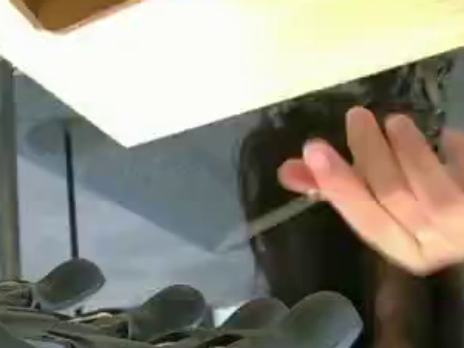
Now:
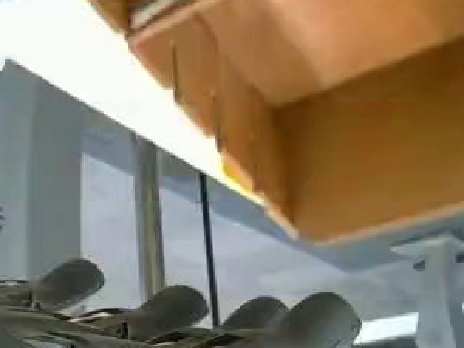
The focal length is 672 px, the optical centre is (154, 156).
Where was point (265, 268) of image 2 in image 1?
[137, 249]
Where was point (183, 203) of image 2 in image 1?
[49, 179]
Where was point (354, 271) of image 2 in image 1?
[220, 253]
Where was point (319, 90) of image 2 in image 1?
out of view
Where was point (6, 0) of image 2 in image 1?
out of view
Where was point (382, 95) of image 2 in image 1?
out of view
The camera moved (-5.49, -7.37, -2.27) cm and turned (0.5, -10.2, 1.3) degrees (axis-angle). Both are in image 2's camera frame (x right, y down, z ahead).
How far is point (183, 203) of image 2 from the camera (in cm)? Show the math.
Same point in image 1: (49, 179)
Lens distortion: small
Corrected for the turn = (49, 179) rotated by (-0.5, 10.2, -1.3) degrees = (170, 186)
Disparity in y = 186 - 203 = -17 px
Pixels from centre = 186 - 156 = 30 px
Depth = (focal length · move down - pixels from centre · move ahead) / disparity = (672 · (-7.37) - 30 · (-2.27)) / (-17) = (-4952.64 - (-68.1)) / (-17) = -4884.54 / (-17) = 287.3 cm
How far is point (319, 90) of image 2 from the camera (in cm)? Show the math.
Same point in image 1: out of view, so can't triangulate
Depth by eye ≈ 27.2 cm
